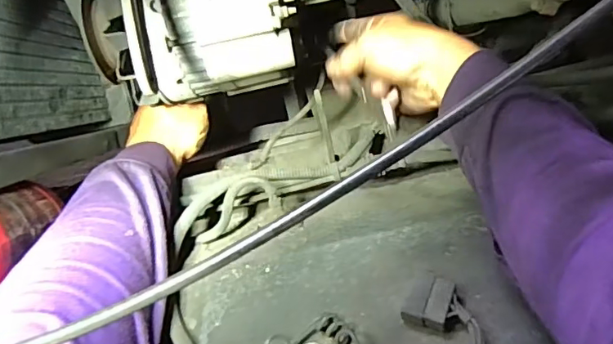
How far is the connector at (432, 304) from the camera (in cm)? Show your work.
Edge pixels: (430, 275), (430, 331)
Actual size: about 3.6 cm
Apparent size = 331 - 275 = 56 px
Focal length: about 510 px
Distance = focal length * actual size / apparent size = 510 * 3.6 / 56 = 32.8 cm
